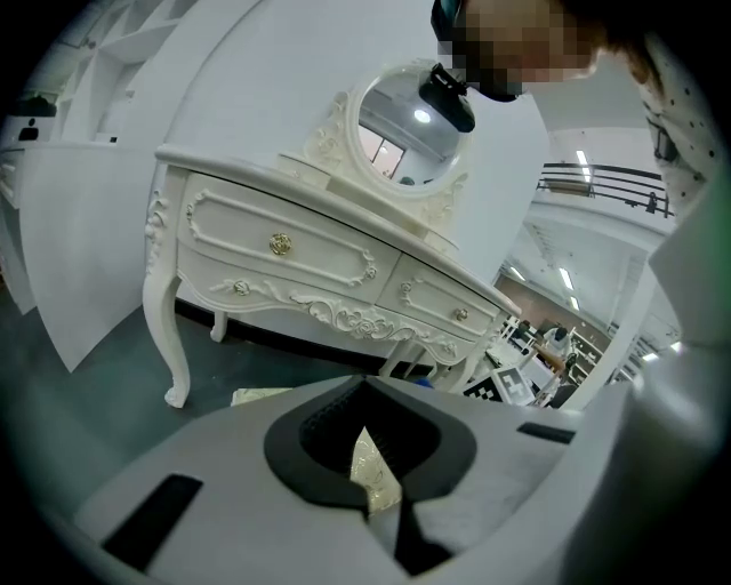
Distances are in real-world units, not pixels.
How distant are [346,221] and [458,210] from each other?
68.3cm

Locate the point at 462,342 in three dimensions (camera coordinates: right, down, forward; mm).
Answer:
(268, 135, 429)

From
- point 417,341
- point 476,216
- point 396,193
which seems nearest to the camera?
point 417,341

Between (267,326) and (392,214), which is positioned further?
(267,326)

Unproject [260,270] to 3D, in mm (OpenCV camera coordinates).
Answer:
(-166, -37, 252)

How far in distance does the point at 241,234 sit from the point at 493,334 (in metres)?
0.710

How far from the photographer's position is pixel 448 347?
0.424 meters

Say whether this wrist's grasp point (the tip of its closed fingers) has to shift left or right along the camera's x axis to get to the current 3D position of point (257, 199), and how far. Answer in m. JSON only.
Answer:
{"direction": "left", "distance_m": 0.158}

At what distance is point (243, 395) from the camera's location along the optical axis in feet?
0.764

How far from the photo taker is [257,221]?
214 millimetres

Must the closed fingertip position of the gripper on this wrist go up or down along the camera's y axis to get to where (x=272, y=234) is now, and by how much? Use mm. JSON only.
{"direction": "up", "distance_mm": 140}

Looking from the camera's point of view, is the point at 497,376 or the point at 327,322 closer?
the point at 497,376

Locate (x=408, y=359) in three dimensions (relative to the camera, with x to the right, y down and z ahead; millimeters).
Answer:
(290, 439, 1082)

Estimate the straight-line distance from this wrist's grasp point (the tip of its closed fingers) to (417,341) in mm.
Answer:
332

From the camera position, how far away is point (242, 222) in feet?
0.682

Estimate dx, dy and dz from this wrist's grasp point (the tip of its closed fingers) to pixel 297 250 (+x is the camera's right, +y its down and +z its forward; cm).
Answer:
(-11.3, -12.0, 14.8)

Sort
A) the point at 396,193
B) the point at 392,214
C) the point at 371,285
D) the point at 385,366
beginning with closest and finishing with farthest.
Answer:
the point at 371,285 < the point at 392,214 < the point at 396,193 < the point at 385,366

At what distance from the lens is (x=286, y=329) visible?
820 millimetres

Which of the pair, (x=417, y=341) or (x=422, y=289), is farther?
(x=417, y=341)

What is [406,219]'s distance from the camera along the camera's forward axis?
56.0 centimetres

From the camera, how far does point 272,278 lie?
269 millimetres

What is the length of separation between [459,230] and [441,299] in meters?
0.552

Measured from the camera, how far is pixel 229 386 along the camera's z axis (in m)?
0.554

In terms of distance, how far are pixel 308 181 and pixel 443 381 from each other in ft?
2.759

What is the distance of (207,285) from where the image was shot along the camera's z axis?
0.774 ft

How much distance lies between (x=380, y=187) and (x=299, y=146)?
0.335 metres

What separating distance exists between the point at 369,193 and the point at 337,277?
354 mm
